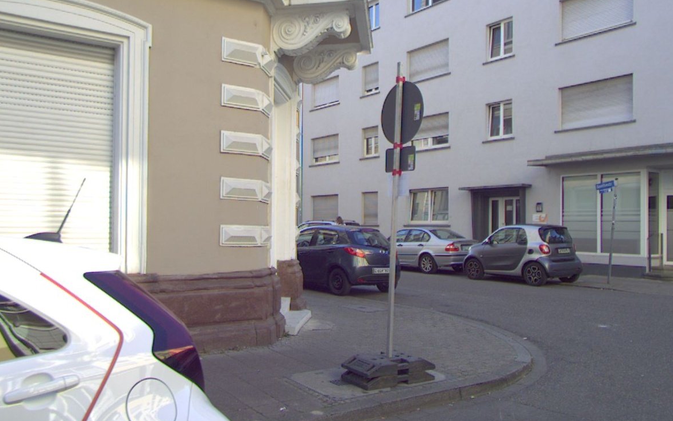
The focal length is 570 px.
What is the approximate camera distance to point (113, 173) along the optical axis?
5.92 meters

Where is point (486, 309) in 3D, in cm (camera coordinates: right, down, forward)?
(264, 169, 1046)

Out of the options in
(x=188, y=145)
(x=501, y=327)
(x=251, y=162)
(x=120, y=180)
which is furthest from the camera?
(x=501, y=327)

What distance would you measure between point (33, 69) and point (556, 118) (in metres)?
17.0

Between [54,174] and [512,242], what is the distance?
12550 mm

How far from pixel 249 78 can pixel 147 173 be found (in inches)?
69.3

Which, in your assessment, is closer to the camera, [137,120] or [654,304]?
[137,120]

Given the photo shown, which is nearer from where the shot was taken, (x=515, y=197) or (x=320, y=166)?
(x=515, y=197)

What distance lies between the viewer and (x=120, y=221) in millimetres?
5924

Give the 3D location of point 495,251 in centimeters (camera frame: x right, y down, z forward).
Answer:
(426, 107, 1596)

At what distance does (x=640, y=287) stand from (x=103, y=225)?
1308cm

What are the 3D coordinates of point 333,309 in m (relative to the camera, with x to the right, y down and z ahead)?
(-0.07, 1.57, 9.35)

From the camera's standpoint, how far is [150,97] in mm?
6081

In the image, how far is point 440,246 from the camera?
18.0 metres

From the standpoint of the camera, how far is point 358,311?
9.43 m

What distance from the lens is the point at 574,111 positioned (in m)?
18.7

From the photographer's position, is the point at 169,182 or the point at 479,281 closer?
the point at 169,182

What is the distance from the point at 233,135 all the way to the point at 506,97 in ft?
51.6

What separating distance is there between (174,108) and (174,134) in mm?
281

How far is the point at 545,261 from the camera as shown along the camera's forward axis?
15.1 metres

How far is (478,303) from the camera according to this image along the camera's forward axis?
36.3 feet

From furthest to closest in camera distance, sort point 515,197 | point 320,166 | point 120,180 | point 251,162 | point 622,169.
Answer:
1. point 320,166
2. point 515,197
3. point 622,169
4. point 251,162
5. point 120,180

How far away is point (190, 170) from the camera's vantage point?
6.41m
